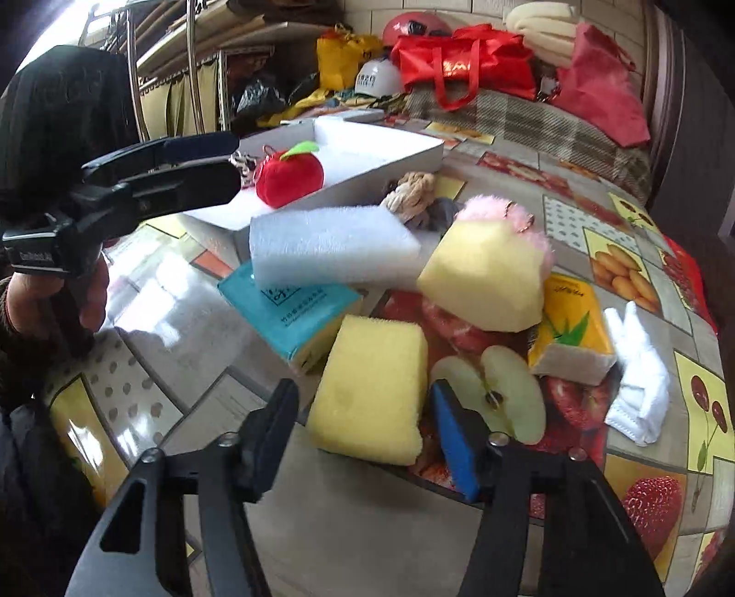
Measured from the camera, the surface at (x=463, y=189) is 11.7 inches away.
Measured from the camera, the surface at (x=122, y=327) is 6.3 inches away.
Measured from the camera, the surface at (x=493, y=175) is 13.5 inches away.
